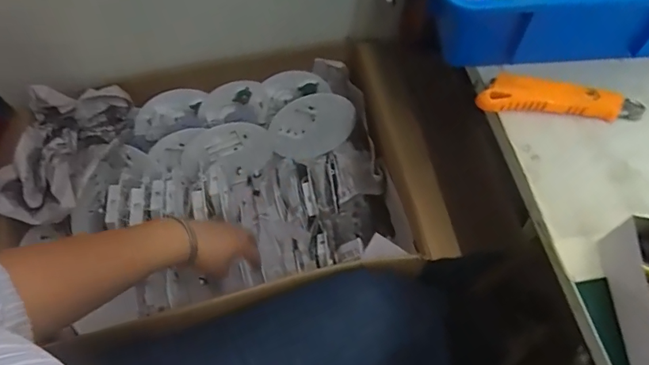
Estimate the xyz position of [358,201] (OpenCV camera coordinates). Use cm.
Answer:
(5.8, 3.2, 72.7)

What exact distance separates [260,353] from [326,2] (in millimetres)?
606

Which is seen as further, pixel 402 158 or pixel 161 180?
pixel 161 180

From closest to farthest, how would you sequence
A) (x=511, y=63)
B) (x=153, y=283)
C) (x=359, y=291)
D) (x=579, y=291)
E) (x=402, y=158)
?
(x=579, y=291) < (x=511, y=63) < (x=359, y=291) < (x=402, y=158) < (x=153, y=283)

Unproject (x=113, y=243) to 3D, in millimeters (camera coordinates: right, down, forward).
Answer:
(-198, 57, 402)

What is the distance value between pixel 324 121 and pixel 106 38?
381 mm

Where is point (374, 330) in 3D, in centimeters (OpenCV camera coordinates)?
(5.3, 15.6, 45.5)

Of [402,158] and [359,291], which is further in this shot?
[402,158]

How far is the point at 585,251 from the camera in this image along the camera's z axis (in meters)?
0.35

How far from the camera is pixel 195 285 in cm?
66.9

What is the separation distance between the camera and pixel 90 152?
63.8cm

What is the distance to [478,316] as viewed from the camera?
30.14 inches

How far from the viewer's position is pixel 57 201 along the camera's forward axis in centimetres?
54.8

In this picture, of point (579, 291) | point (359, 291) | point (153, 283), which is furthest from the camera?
point (153, 283)

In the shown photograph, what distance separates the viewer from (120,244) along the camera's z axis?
40.3 cm

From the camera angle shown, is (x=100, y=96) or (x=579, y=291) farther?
(x=100, y=96)

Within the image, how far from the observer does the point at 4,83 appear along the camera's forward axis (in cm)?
59.7

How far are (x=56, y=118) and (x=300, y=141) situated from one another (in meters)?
0.37

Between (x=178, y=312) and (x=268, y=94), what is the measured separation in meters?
0.37

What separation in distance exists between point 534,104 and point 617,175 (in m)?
0.09

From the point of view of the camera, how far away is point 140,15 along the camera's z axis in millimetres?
362

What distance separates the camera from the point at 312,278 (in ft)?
1.66

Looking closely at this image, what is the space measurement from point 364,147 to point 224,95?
251 millimetres
